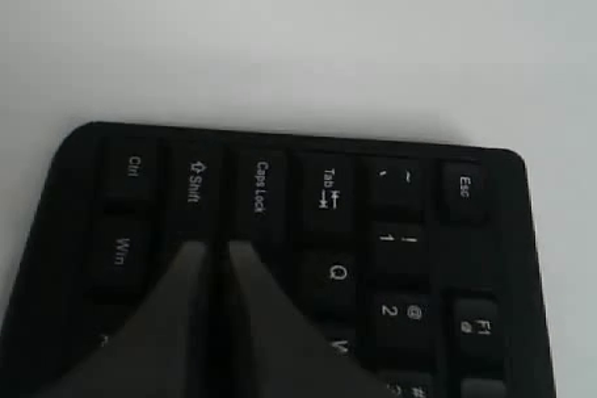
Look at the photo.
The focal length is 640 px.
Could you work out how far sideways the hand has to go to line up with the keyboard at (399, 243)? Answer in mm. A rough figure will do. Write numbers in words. Right: fifty millimetres
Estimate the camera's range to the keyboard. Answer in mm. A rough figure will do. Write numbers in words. One hundred seventy-four millimetres
